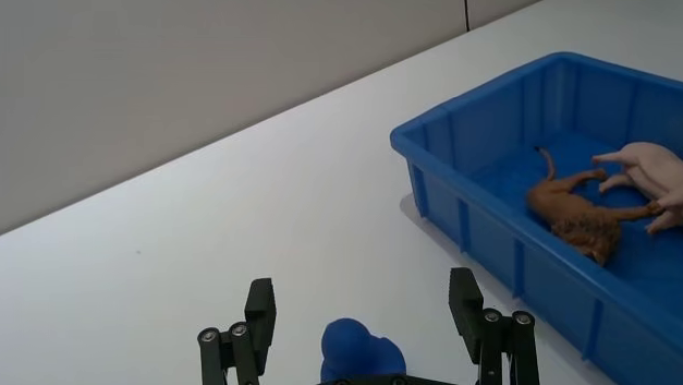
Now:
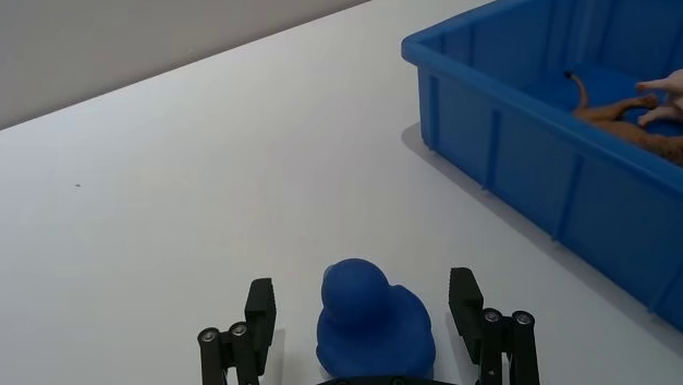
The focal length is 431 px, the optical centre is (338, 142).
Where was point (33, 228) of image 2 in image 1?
[107, 290]
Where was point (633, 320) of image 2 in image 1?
[572, 365]
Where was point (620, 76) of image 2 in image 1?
[591, 143]
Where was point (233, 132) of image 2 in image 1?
[262, 203]
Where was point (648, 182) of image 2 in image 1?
[555, 261]
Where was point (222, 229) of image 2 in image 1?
hidden
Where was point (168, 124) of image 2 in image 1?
[209, 197]
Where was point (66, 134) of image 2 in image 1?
[129, 207]
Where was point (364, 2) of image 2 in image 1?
[375, 73]
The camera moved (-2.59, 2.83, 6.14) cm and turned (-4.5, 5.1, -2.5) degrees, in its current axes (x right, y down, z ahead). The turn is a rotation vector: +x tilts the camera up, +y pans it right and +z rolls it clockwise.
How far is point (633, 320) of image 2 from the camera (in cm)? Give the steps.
Same point in image 1: (572, 365)
Lens distortion: small
Without the rotation = (572, 365) rotated by (4.5, -5.1, 2.5) degrees = (509, 324)
Disparity in x = 509 - 633 = -124 px
Pixels from centre = 509 - 338 = 171 px
Depth = (focal length × move right - pixels from centre × move ahead) / disparity = (431 × (-2.59) - 171 × 6.14) / (-124) = (-1116.29 - 1049.94) / (-124) = -2166.23 / (-124) = 17.5 cm
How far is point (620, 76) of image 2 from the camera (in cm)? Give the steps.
Same point in image 1: (591, 143)
Lens distortion: small
Without the rotation = (591, 143) rotated by (4.5, -5.1, 2.5) degrees = (543, 120)
Disparity in x = 543 - 620 = -77 px
Pixels from centre = 543 - 338 = 205 px
Depth = (focal length × move right - pixels from centre × move ahead) / disparity = (431 × (-2.59) - 205 × 6.14) / (-77) = (-1116.29 - 1258.7) / (-77) = -2374.99 / (-77) = 30.8 cm
